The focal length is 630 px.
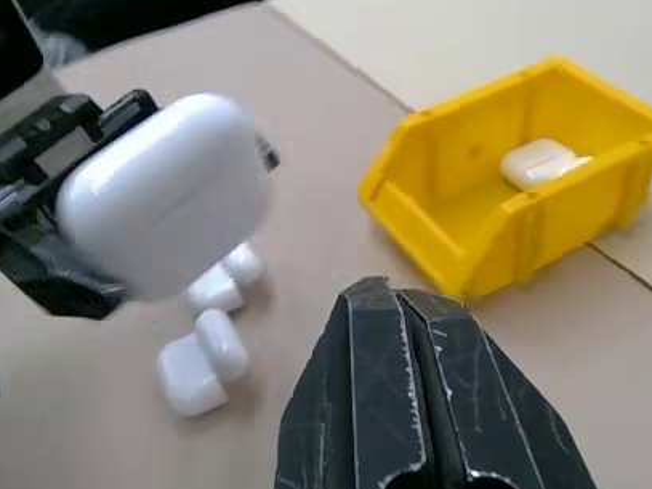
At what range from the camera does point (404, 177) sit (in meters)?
0.418

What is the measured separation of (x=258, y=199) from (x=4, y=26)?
0.363 feet

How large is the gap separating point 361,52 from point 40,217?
1.655 feet

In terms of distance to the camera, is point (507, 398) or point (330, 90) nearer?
point (507, 398)

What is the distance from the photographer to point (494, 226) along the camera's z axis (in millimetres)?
337

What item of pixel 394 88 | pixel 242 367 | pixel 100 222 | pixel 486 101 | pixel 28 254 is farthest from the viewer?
pixel 394 88

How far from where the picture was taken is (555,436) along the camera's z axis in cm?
6.2

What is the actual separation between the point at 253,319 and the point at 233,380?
4.4cm

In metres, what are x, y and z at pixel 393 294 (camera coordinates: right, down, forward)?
(0.009, 0.007, 0.083)

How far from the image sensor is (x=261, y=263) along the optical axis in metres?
0.426

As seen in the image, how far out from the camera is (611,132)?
16.17 inches

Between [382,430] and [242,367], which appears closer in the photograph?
[382,430]

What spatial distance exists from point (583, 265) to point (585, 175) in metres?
0.064

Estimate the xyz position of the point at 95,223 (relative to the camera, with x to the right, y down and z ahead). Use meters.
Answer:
(-0.048, -0.004, 0.134)

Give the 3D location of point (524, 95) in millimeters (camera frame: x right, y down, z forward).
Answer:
(137, -103, 434)

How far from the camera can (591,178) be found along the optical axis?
0.353m

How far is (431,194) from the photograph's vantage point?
0.437 m

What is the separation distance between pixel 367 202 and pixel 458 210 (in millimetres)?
70

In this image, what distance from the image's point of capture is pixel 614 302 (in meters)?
0.364

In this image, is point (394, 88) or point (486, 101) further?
point (394, 88)

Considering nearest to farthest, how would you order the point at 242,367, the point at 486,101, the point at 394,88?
1. the point at 242,367
2. the point at 486,101
3. the point at 394,88

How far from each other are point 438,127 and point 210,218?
0.289 m

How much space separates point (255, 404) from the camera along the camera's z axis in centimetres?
34.8
